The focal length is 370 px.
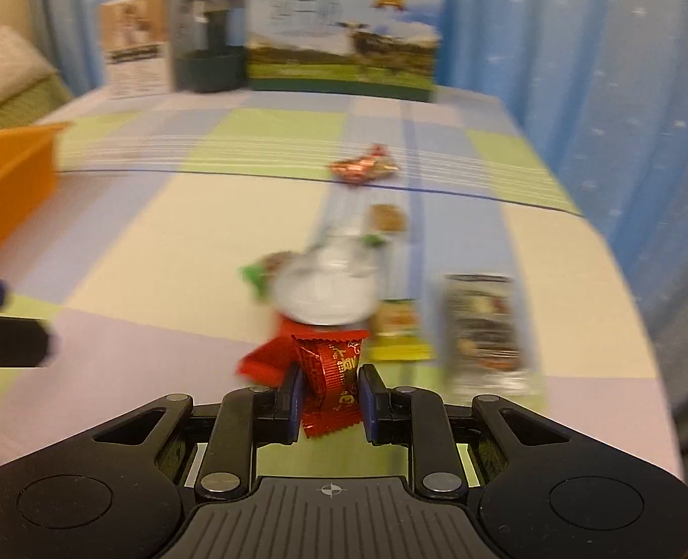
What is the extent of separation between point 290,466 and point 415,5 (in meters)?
0.532

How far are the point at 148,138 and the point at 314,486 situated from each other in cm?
44.5

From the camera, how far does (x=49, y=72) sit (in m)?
0.861

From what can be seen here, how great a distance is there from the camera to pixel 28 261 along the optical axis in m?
0.228

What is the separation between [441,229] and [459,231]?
14 mm

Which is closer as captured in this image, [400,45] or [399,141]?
[399,141]

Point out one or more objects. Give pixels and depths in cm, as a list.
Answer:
- red candy wrapper [332,378]: 13.6 cm

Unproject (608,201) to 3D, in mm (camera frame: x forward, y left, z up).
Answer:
(617, -535, 158)

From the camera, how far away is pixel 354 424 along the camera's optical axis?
14.3cm

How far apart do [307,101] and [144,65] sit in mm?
300

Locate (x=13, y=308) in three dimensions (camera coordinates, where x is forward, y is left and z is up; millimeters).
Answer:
(192, 235, -20)

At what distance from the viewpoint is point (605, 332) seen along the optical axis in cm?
20.3

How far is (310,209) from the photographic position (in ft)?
0.924

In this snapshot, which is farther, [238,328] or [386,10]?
[386,10]

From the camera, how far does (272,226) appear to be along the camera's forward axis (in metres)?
0.264

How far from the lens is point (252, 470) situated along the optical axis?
0.203ft

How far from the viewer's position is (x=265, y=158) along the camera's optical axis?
34.1 cm

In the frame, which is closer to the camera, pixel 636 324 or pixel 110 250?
pixel 636 324
